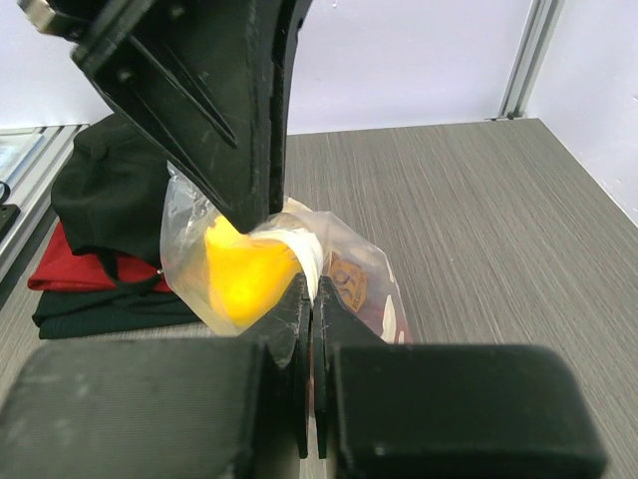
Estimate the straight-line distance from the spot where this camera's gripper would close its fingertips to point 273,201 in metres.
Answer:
0.044

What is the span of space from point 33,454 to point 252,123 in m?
0.125

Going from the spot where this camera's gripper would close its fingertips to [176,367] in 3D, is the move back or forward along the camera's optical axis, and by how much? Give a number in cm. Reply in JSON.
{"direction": "back", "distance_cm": 11.6}

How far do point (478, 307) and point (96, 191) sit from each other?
37.6 cm

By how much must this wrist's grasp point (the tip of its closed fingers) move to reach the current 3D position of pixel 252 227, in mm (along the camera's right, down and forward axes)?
(-24, -23, 8)

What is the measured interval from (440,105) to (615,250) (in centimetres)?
36.3

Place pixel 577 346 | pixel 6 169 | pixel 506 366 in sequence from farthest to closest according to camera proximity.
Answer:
pixel 6 169
pixel 577 346
pixel 506 366

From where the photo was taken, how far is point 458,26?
57.7 cm

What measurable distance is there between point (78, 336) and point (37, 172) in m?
0.328

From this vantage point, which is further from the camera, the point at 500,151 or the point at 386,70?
the point at 386,70

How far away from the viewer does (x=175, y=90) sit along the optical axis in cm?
14.0

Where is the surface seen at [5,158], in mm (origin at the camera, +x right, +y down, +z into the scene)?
(-486, -125, 596)

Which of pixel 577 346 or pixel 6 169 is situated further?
pixel 6 169

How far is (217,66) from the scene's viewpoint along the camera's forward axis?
13.4 cm

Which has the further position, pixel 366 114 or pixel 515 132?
pixel 366 114

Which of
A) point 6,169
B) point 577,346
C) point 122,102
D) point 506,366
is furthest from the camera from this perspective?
point 6,169

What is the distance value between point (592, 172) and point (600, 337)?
0.258 meters

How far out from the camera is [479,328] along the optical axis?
36.2 centimetres

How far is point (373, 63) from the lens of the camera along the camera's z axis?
608 mm

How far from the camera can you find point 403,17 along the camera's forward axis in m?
0.564

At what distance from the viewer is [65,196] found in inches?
14.30

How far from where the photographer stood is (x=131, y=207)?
33.7 centimetres

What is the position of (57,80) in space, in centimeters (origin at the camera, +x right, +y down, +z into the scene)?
(-41.6, -25.0, 61.0)

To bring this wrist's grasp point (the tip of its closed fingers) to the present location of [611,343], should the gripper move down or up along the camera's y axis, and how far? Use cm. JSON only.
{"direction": "down", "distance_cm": 7.6}

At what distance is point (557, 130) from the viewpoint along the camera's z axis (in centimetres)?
57.2

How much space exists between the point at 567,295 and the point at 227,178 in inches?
14.64

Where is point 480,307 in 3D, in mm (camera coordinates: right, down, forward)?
(156, 67, 378)
